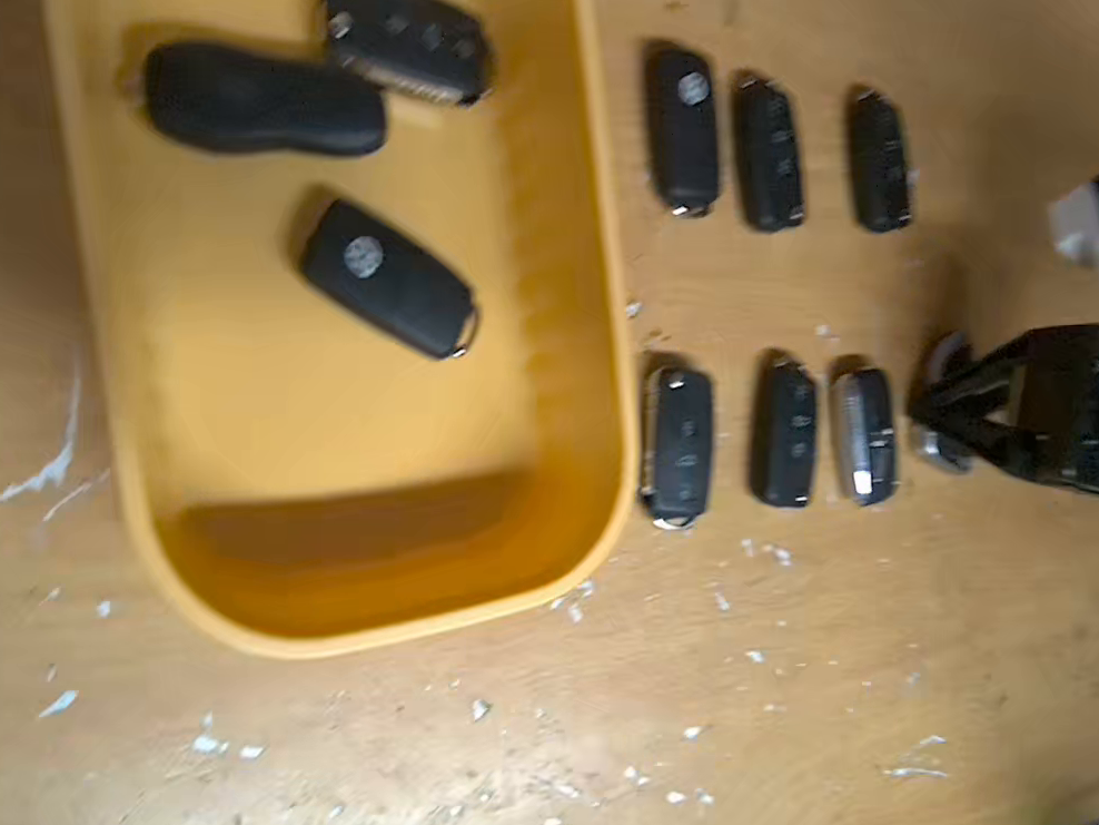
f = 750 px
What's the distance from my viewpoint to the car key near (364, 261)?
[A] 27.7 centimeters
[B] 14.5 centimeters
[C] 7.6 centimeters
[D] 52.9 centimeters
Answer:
[A] 27.7 centimeters
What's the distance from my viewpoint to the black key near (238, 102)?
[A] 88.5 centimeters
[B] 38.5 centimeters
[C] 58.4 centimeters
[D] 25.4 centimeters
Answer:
[D] 25.4 centimeters
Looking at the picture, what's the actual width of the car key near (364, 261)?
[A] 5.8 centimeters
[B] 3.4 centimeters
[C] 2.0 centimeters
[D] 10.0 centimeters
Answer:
[B] 3.4 centimeters
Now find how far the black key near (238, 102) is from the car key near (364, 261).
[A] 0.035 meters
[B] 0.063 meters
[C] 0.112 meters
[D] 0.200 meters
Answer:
[B] 0.063 meters
